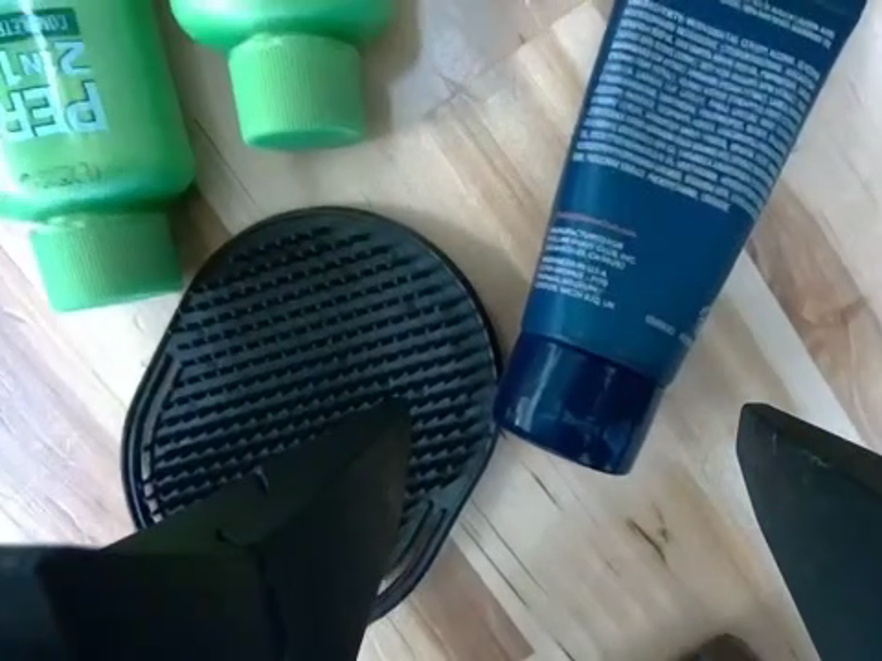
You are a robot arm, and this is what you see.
which way to nudge the arm for the dark round ribbed disc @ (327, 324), left or right
left
how much left or right till im lined up with the green bottle @ (54, 89)
I need it in metres. Round it. Use signs: + is left.
0.09
Along the direction of approach, how far does the blue tube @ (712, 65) lie ahead of the tips? I need it in metres. Round it.
0.02
vertical offset, wrist-cam image, gripper line to the green bottle @ (54, 89)
I need it in metres. Round it. Use signs: + is up.
0.06
in gripper frame, up/down to the blue tube? I need it in metres. Round it. Use signs: + is up.
0.07
0.01 m forward along the gripper axis — would that still leave it short of the dark round ribbed disc?
Yes.
